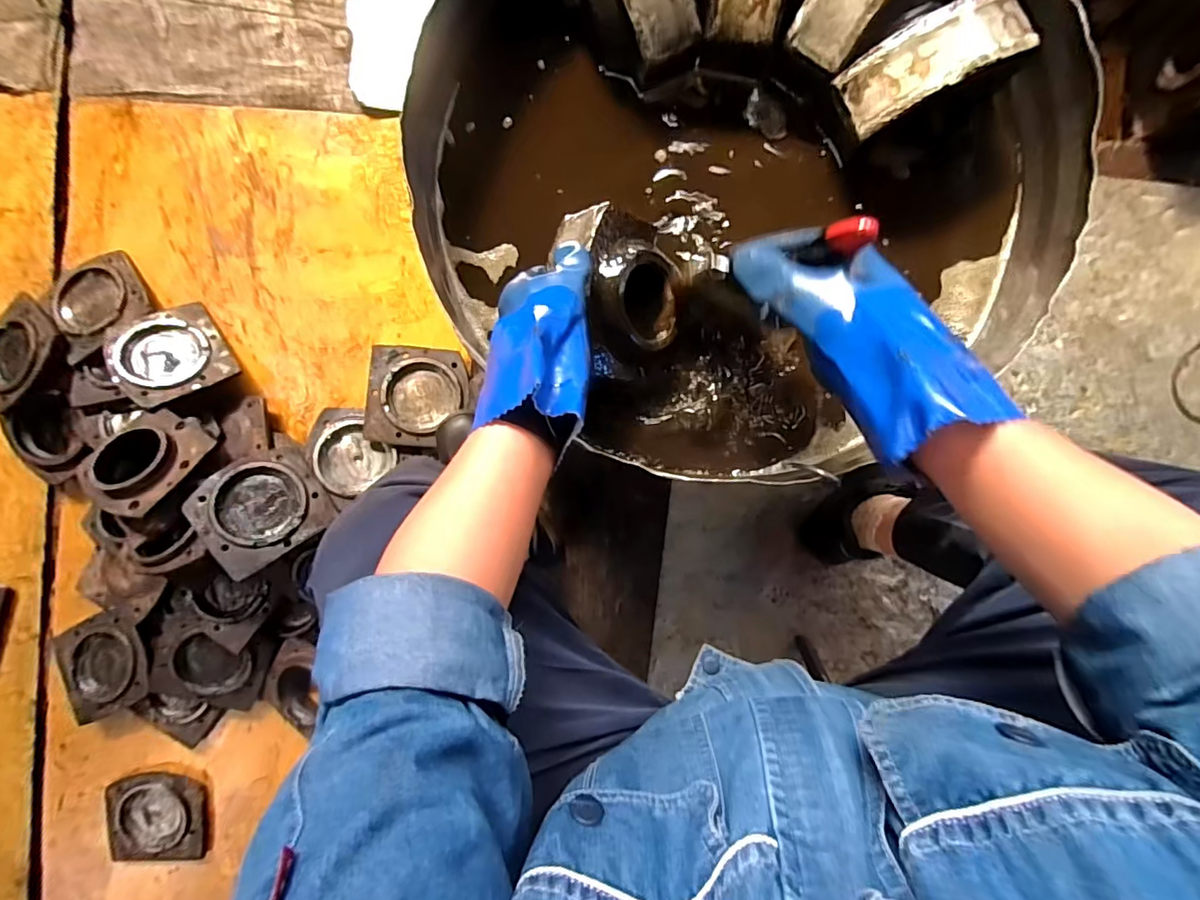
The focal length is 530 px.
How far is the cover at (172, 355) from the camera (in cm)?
89.5
